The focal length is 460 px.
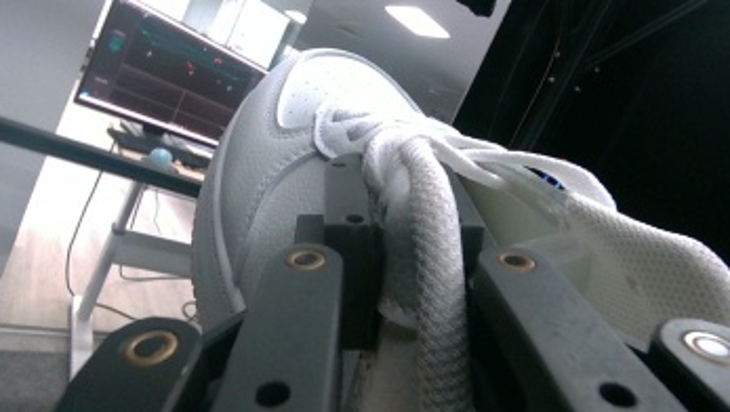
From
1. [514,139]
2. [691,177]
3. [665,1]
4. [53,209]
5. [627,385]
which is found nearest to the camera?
[627,385]

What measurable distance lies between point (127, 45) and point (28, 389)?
1.065 meters

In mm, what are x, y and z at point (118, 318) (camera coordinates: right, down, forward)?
(-996, 455, 1813)

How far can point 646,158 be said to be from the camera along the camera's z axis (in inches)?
52.84

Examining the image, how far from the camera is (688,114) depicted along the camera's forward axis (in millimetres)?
1284

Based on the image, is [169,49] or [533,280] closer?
[533,280]

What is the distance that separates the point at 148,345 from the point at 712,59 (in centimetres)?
160.3

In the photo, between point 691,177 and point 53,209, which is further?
point 53,209

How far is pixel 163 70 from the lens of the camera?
1.482 m

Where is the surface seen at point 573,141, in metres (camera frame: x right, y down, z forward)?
(0.692, -0.214, 1.532)

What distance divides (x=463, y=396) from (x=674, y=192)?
145.0 cm

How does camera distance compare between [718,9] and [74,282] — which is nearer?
[718,9]

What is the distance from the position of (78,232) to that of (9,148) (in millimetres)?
945

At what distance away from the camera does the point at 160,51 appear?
145.2cm

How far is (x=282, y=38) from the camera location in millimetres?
5077

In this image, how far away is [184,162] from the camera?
1.468 m

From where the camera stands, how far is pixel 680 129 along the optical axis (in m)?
1.292

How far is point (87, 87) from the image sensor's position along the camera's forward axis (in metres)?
1.354

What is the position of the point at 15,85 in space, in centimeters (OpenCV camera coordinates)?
(-98.2, -34.0, 124.6)

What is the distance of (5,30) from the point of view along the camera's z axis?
1.188m

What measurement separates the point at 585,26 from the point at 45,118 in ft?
5.578

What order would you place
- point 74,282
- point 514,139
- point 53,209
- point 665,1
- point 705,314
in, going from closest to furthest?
point 705,314 < point 665,1 < point 514,139 < point 74,282 < point 53,209

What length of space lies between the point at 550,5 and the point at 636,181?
695 millimetres
